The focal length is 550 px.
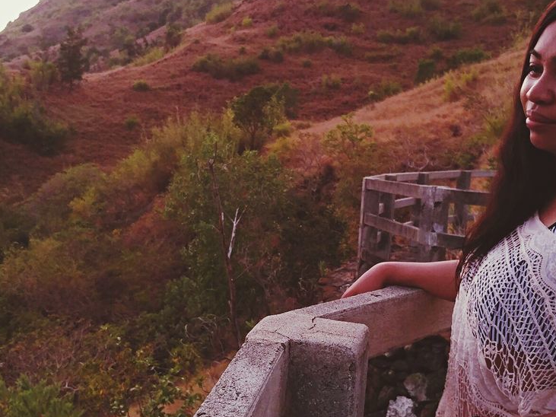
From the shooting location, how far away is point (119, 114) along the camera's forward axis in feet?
82.3

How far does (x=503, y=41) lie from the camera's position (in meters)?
28.2

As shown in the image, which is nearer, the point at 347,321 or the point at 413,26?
the point at 347,321

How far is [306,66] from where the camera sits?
1148 inches

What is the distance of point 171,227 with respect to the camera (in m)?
12.1

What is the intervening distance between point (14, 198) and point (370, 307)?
20.0 m

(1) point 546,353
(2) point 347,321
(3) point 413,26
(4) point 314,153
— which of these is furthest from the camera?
(3) point 413,26

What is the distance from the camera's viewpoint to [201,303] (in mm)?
8429

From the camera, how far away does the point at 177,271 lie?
36.4ft

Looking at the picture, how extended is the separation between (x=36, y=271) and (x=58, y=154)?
12.1m

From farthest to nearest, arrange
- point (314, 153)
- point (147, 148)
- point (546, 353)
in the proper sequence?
point (147, 148) → point (314, 153) → point (546, 353)

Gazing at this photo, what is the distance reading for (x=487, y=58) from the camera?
24435 millimetres

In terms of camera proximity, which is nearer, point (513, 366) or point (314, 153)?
point (513, 366)

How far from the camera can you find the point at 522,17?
94.1 ft

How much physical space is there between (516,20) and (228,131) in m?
22.3

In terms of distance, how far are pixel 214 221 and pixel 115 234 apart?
4996 millimetres

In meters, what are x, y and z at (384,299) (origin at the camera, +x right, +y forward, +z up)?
(0.32, 1.65, -0.27)

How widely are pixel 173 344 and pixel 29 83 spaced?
70.3 ft

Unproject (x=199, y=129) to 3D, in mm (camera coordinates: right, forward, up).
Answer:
(-2031, 14258, 2053)

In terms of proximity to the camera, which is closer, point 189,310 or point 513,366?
point 513,366

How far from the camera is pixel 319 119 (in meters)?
22.9

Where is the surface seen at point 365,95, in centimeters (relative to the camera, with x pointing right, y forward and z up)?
(408, 2523, 526)

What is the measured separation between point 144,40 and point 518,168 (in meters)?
41.4
